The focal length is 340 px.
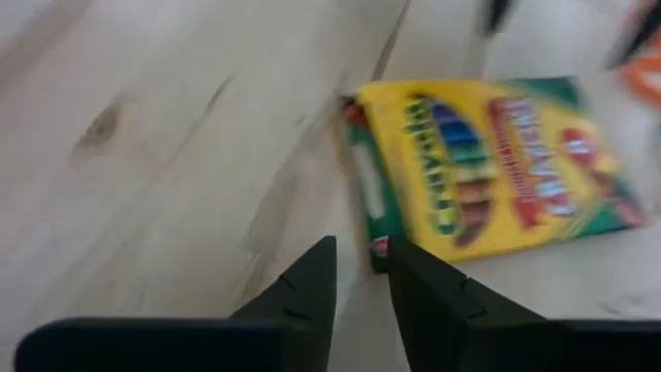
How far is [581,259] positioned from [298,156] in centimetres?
11.6

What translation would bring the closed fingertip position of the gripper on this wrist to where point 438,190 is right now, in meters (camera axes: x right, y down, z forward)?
(0.026, -0.019, 0.006)

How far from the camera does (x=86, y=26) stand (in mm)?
128

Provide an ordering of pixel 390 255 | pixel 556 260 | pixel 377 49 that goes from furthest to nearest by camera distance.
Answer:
1. pixel 377 49
2. pixel 556 260
3. pixel 390 255

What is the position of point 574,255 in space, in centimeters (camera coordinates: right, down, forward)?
(9.4, 2.6, 12.9)

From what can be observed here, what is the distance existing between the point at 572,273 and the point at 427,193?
67mm

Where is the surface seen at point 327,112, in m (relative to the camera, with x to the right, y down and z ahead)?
(-0.002, -0.031, 0.133)

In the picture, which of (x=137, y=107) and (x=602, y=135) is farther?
(x=602, y=135)

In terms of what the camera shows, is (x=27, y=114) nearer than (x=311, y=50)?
Yes

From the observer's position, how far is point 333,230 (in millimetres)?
115

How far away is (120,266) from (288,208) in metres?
0.054

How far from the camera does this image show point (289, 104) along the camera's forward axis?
0.131 metres

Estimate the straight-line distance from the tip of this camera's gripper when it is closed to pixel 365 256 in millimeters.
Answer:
6

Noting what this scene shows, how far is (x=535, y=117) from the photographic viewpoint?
135mm

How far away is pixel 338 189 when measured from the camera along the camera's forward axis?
0.121 m

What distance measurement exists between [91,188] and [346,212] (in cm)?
8.4

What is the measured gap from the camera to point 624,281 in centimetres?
12.8

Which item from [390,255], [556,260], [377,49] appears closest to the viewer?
[390,255]

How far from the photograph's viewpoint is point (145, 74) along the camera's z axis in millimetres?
125

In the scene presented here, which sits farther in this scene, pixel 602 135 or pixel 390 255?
pixel 602 135

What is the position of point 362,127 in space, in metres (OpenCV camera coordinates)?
(0.011, -0.024, 0.128)

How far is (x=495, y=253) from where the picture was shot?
0.116m

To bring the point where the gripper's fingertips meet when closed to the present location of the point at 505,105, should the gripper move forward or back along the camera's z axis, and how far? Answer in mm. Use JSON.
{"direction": "forward", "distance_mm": 25}

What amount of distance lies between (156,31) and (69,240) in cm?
8.6

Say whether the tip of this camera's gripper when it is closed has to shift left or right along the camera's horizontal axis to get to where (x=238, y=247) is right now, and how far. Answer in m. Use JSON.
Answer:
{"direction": "left", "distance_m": 0.041}

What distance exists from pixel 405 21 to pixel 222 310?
0.148 meters

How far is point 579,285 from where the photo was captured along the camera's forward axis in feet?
0.408
